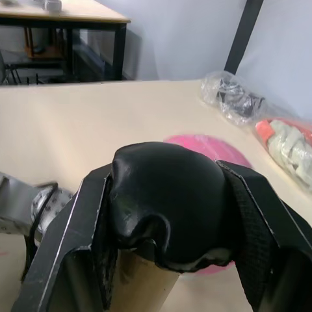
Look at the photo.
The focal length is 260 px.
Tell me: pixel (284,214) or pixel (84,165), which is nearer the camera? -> Looking at pixel (284,214) and pixel (84,165), what sits nearer the lens is pixel (284,214).
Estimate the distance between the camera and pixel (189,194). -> In camera coordinates, pixel (189,194) has a depth of 0.070 meters.
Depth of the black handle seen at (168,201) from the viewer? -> The image puts the black handle seen at (168,201) at a depth of 0.067 meters.
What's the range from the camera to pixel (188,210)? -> The image puts pixel (188,210) at a depth of 0.067 meters.
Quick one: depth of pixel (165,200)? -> Pixel (165,200) lies at roughly 0.067 meters from the camera.
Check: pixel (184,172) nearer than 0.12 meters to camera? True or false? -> True
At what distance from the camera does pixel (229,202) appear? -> The distance from the camera to pixel (229,202) is 0.074 meters.
